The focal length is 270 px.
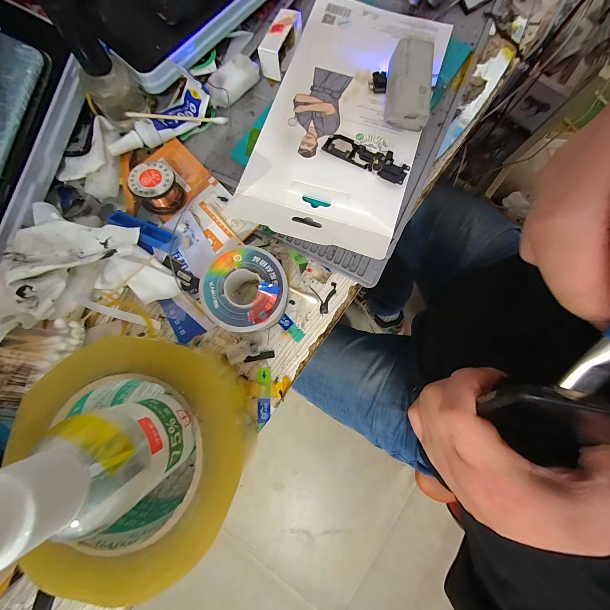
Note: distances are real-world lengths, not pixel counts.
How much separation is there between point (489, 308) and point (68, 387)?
412 millimetres

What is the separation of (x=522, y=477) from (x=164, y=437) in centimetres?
18.2

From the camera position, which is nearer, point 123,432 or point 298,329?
point 123,432

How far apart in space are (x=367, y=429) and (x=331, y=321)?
26.8cm

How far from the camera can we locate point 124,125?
211mm

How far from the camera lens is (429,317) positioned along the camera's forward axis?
0.372 m

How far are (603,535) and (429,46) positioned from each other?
0.325 metres

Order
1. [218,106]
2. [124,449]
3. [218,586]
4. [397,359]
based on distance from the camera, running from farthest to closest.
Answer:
[218,586], [397,359], [218,106], [124,449]

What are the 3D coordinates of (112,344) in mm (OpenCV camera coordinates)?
(-107, 22, 148)

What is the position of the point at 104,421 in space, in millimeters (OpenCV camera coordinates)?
(-72, 42, 95)

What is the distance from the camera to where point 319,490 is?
86.1 cm

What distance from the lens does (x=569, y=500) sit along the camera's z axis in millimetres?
143

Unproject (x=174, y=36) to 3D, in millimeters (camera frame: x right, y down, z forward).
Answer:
(-100, -207, 206)

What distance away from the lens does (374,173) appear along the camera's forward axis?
19.7 centimetres

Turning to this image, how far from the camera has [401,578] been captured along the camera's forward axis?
2.629ft

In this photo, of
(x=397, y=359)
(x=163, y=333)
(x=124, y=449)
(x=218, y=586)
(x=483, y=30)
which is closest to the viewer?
(x=124, y=449)

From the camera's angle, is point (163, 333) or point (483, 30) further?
point (483, 30)

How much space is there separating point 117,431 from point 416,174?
0.248 meters

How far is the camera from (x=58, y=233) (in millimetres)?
174

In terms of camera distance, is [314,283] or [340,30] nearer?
[314,283]

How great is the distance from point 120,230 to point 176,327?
0.077m

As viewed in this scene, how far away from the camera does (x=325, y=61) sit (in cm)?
22.0

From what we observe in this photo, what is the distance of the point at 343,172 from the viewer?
0.201 meters
